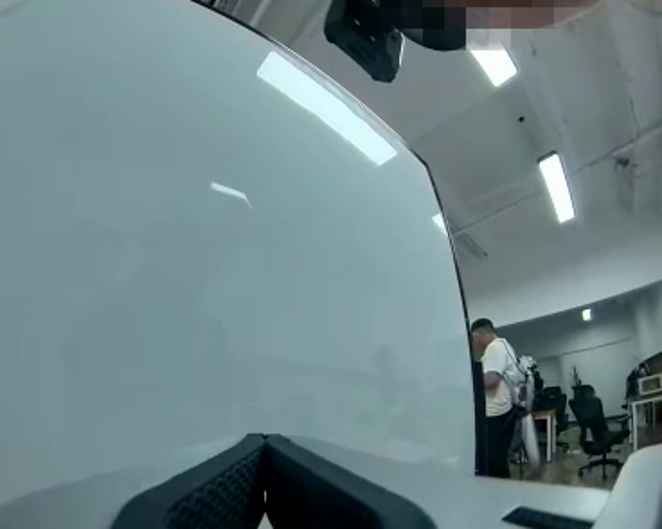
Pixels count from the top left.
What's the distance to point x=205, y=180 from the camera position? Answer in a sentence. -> That's 9.0 in.
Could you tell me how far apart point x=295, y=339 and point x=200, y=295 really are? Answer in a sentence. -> I get 3.7 in.
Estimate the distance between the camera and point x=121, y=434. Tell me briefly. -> Around 4.4 in.
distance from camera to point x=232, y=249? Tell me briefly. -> 8.8 in.
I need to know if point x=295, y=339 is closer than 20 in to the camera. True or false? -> True.
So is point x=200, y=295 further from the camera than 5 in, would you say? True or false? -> True.
